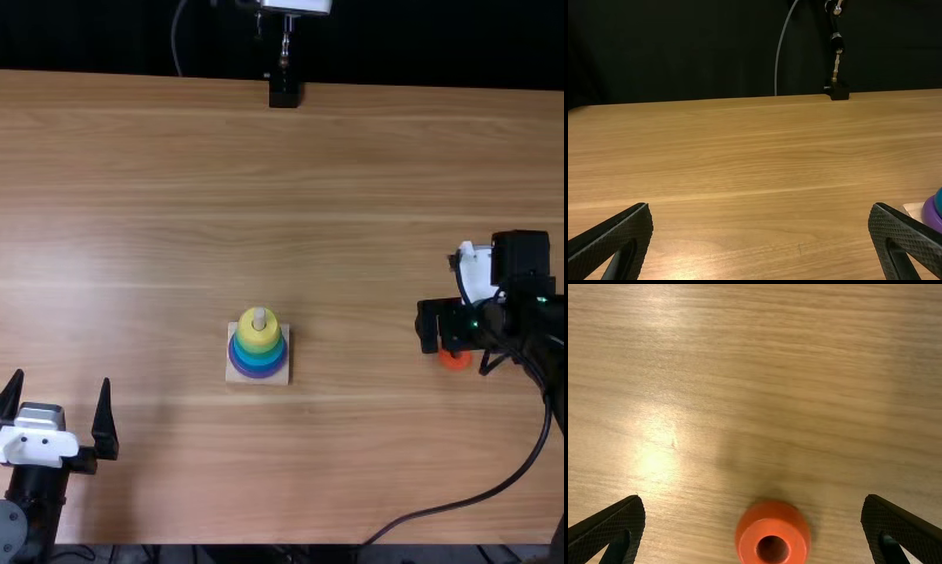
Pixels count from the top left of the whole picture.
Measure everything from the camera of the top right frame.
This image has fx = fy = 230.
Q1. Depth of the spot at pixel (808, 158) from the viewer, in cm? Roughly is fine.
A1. 38

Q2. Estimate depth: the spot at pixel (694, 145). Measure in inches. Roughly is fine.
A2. 16

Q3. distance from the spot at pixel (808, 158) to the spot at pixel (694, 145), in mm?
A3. 202

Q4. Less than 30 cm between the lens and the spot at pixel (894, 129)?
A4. No

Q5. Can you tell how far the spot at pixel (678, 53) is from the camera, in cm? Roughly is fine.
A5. 62

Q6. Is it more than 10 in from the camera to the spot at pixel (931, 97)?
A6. Yes

